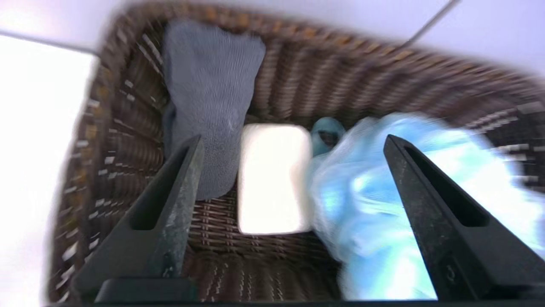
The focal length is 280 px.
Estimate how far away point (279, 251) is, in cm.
24.4
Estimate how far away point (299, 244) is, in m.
0.247
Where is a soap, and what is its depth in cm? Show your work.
Position in the image: (272, 179)
Endpoints: (272, 234), (275, 123)
Span in the image = sqrt((275 - 272)^2 + (234 - 123)^2) = 111 px
Physical span: about 10.0 cm
Depth = focal length * physical span / span in the image = 280 * 10.0 / 111 = 25.2 cm
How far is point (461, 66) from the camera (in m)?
0.186
